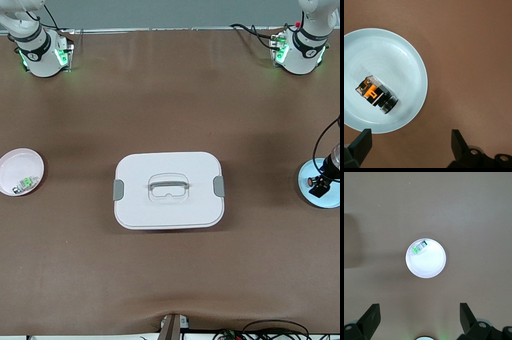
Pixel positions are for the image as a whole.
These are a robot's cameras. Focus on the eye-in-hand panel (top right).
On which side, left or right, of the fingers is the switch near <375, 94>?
left
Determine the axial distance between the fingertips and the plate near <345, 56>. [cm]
approx. 8.6 centimeters
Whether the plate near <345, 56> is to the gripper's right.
no
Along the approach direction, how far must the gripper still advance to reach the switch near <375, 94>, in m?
approx. 0.061 meters
